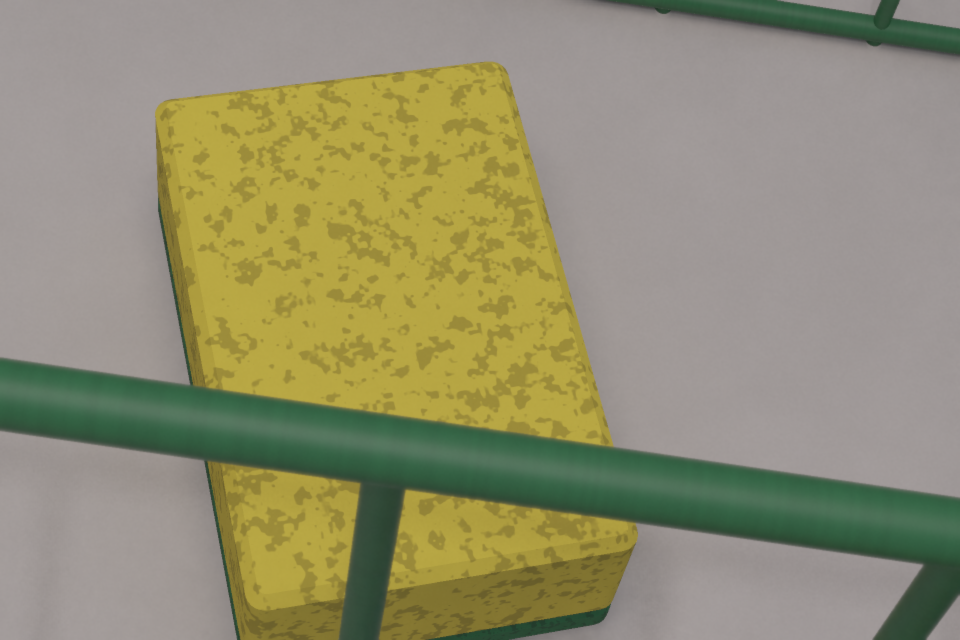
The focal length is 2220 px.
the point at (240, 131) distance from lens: 40 cm
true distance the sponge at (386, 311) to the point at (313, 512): 4 cm
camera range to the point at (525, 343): 38 cm
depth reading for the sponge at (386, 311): 38 cm
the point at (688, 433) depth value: 42 cm
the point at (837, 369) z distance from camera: 43 cm
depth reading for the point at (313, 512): 36 cm
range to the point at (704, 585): 40 cm
